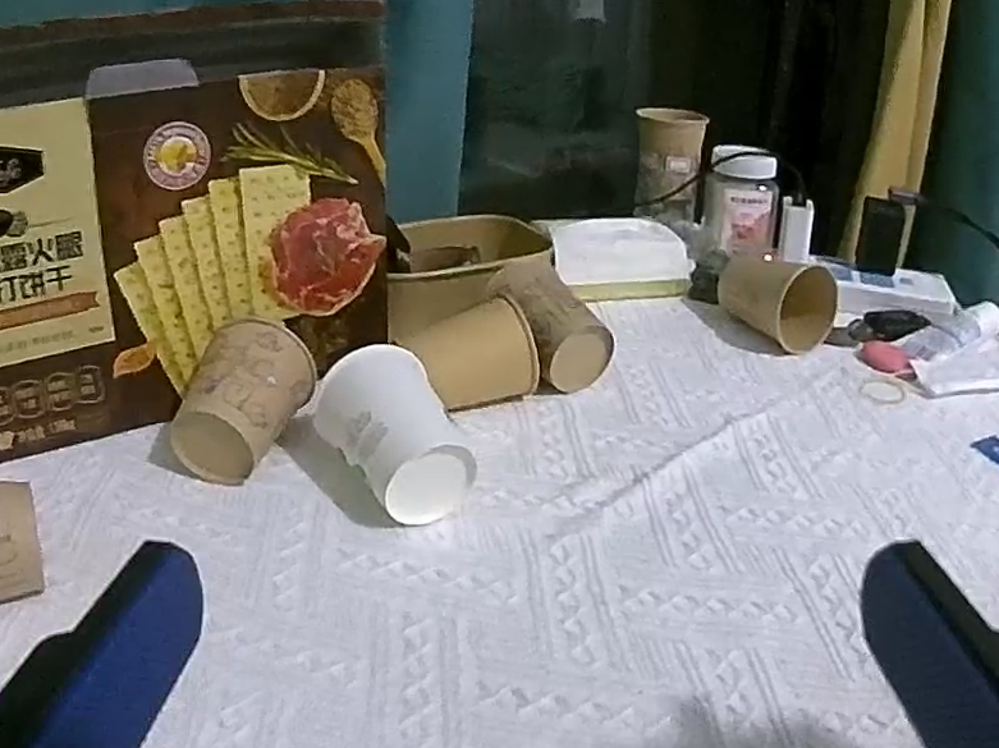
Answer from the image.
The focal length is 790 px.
Which of the two, the white cup at pixel (377,408) or the cracker box at pixel (78,218), is physically smaller?

The white cup

Which 3D move takes the plain brown paper cup at pixel (476,356) to the white cup at pixel (377,408), stated as camera left/right, up/down and forward/back distances? (Unit: centimeters)

4.6 cm left, 2.3 cm down, 9.0 cm back

To place the plain brown paper cup at pixel (476,356) at the cracker box at pixel (78,218), which direction across the image would it travel, left or right?

Left

Ignoring horizontal offset, is the plain brown paper cup at pixel (476,356) down or up from the cracker box at pixel (78,218) in the frame?

Down

